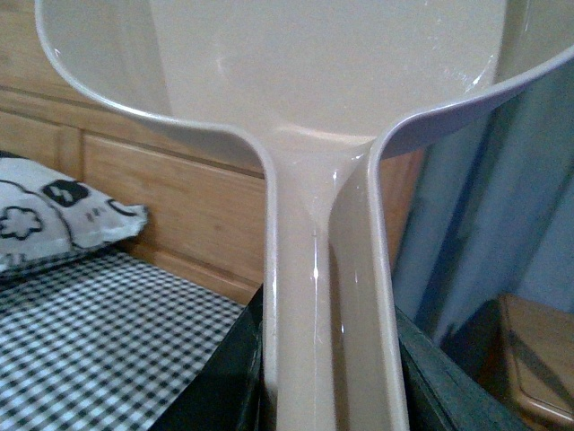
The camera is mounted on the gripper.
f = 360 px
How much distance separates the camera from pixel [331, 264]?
10 centimetres
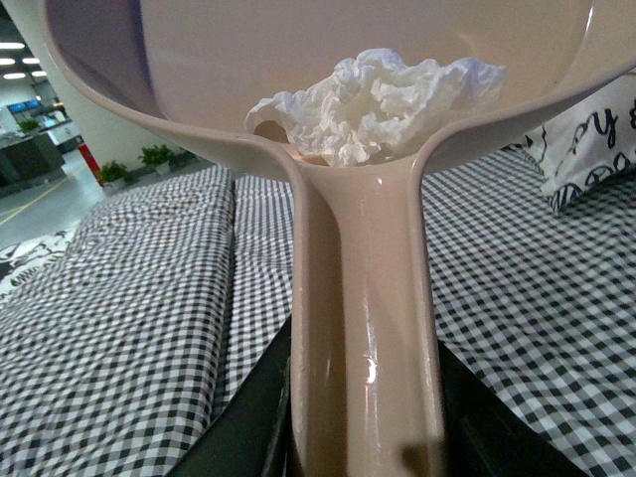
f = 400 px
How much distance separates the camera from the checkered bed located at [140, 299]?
71 centimetres
